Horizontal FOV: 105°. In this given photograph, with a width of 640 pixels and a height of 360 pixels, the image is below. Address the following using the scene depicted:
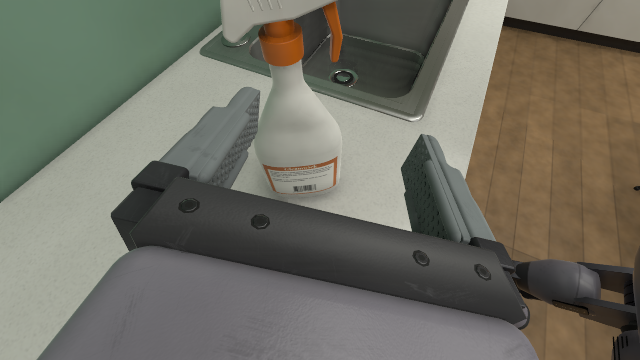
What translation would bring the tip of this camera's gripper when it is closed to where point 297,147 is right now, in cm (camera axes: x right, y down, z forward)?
(-3.4, -0.6, 11.5)

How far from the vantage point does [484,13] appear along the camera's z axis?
0.606 meters

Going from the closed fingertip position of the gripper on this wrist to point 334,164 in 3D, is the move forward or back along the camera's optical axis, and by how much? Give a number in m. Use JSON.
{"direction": "forward", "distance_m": 0.156}

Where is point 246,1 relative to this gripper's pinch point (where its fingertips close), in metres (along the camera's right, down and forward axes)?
(-0.056, -0.084, 0.005)

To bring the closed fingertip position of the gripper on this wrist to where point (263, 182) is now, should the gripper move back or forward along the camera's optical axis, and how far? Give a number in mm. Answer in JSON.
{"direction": "forward", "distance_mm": 230}

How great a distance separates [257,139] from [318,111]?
0.246 feet

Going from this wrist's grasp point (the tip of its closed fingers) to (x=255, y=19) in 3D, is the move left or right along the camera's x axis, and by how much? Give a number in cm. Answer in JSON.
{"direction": "left", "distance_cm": 5.3}

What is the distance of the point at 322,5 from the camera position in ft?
0.533

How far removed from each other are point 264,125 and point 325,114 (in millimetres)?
63

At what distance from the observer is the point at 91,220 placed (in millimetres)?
357

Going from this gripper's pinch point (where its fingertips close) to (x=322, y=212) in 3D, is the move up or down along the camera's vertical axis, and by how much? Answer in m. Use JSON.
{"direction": "down", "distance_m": 0.038}

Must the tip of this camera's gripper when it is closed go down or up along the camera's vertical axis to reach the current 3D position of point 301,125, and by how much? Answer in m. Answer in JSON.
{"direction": "up", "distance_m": 0.025}

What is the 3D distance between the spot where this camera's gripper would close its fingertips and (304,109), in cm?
9.2

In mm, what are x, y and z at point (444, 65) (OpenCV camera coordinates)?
(258, -237, 510)

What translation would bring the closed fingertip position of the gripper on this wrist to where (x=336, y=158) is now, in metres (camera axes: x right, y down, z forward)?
(0.010, 0.003, 0.148)

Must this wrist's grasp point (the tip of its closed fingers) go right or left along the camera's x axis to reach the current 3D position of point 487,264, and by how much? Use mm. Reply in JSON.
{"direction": "right", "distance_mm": 37}

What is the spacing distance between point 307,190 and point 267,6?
0.734 ft

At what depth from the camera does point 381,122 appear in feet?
1.431

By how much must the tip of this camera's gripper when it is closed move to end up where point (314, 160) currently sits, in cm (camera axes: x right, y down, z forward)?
(-1.6, 0.7, 13.4)

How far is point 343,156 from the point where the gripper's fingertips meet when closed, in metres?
0.253
